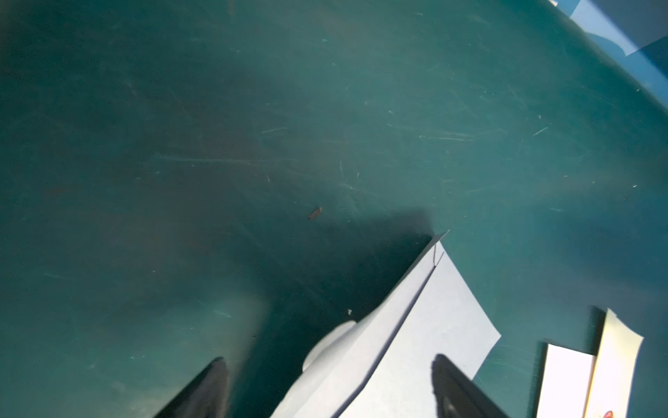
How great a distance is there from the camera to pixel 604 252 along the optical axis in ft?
0.900

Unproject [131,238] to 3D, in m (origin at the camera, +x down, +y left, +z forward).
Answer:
(0.006, 0.098, 0.115)

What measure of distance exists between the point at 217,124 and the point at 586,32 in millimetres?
401

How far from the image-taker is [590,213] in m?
0.264

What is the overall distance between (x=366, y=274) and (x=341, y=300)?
0.024m

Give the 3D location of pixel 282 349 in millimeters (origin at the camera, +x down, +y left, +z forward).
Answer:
(69, 28, 139)

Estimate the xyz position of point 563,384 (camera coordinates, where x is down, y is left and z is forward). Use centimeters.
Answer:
(15.4, -24.2, 24.0)

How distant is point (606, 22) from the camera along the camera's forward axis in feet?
0.833

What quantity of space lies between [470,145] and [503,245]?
90mm

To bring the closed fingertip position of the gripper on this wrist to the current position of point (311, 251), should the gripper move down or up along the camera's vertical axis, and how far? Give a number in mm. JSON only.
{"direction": "up", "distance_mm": 34}

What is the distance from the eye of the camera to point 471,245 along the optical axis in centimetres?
19.6

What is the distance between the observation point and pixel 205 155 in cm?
12.6

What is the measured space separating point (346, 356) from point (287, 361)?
39mm

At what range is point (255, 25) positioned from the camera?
13.6cm

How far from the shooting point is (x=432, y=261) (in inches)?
7.09

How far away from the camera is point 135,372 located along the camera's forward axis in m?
0.114

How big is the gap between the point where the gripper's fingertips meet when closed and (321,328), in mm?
54

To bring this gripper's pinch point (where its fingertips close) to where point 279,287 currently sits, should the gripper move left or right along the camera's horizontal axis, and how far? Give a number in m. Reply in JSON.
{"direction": "left", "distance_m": 0.030}

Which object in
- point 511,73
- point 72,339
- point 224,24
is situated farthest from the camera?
point 511,73

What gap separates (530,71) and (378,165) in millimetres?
198

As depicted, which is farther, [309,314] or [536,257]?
[536,257]

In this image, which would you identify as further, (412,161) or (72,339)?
(412,161)

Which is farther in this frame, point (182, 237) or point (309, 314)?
point (309, 314)

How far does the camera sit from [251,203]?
13.4 cm

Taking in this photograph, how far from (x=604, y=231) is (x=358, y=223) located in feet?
1.066

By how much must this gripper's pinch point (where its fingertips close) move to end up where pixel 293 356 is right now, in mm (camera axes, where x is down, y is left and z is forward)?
(24, 22, 45)

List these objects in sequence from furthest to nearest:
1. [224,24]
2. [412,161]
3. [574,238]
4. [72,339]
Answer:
1. [574,238]
2. [412,161]
3. [224,24]
4. [72,339]
